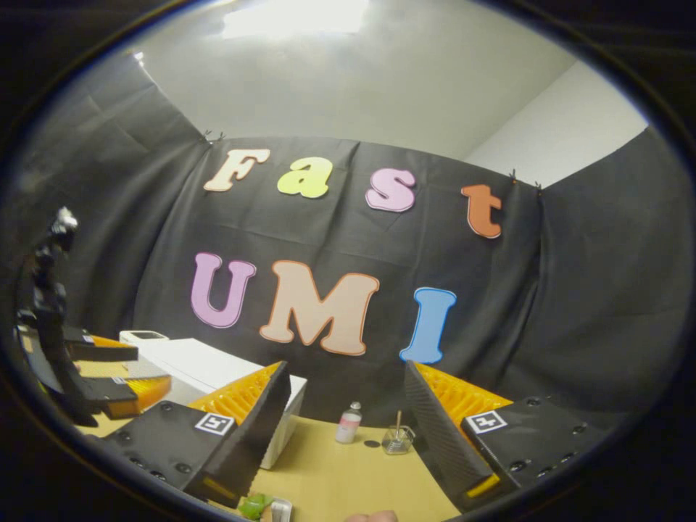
- Estimate the camera's range to the surface at x=435, y=183. Round it.
- 88cm
- Tell me the distance between the surface at x=435, y=183 and the surface at x=516, y=346. Round it.
- 83cm
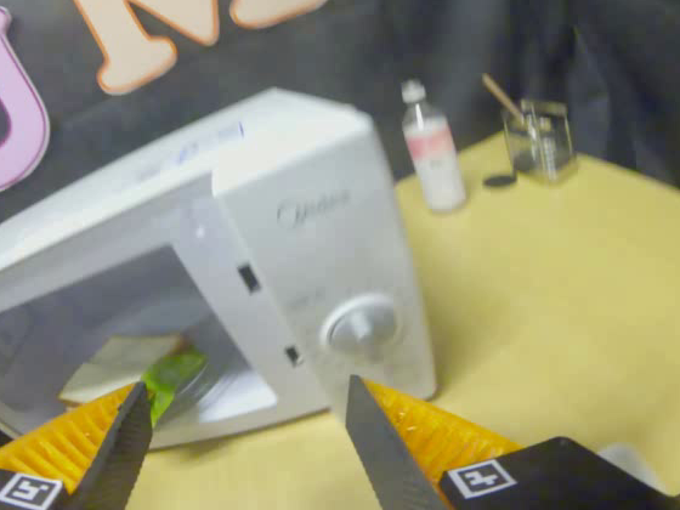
- Estimate the camera's range to the surface at x=356, y=407. Round it.
- 14cm
- Tell me the distance between the surface at x=181, y=367 and the surface at x=547, y=390. Round it.
- 31cm
